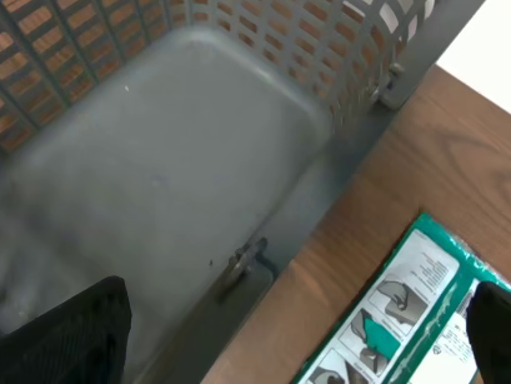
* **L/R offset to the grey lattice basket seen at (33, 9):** Left: 0.212 meters.
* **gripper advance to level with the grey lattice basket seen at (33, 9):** 0.264 meters.
